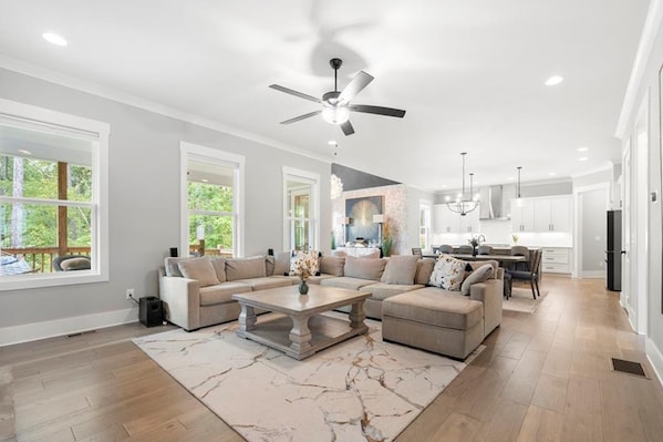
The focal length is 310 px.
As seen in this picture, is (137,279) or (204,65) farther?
(137,279)

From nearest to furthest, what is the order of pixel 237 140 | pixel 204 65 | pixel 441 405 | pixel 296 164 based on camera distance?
pixel 441 405 → pixel 204 65 → pixel 237 140 → pixel 296 164

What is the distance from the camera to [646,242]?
2884mm

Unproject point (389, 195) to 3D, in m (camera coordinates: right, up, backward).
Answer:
(2.02, 0.89, -10.90)

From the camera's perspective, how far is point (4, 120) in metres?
3.29

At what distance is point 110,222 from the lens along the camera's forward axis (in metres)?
3.90

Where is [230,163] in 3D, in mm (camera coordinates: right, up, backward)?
(-1678, 959, -5257)

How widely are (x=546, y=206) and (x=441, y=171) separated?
3.73 metres

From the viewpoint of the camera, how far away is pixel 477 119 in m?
4.58

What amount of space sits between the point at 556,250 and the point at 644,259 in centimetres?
639

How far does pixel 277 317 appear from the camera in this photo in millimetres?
4196

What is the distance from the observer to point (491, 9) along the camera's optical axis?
94.3 inches

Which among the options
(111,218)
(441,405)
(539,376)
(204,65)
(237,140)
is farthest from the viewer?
(237,140)

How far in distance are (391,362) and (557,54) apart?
3.28 m

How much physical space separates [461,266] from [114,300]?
4.30 meters

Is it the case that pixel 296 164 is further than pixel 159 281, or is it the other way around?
pixel 296 164

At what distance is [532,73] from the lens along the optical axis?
10.8ft

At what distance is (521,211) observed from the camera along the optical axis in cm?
963

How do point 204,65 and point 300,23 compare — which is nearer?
point 300,23

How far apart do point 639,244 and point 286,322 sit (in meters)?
4.26

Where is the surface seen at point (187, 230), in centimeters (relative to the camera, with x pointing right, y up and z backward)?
(-213, -15, -466)

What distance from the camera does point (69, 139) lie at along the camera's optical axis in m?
3.78

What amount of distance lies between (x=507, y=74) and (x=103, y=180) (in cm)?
481
